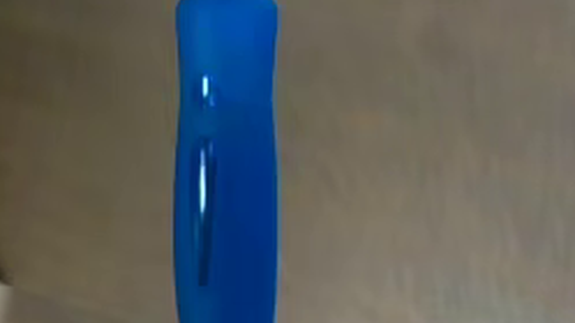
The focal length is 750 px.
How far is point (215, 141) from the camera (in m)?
0.081
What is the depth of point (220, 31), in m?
0.079
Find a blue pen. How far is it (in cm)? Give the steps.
Pixel: (227, 8)
Endpoints: (176, 258), (275, 258)
Span in pixels = 275 - 176 = 99 px
True span: about 1.1 cm
Depth = focal length * true span / span in pixels = 750 * 1.1 / 99 = 8.3 cm
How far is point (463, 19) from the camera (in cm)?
26.6
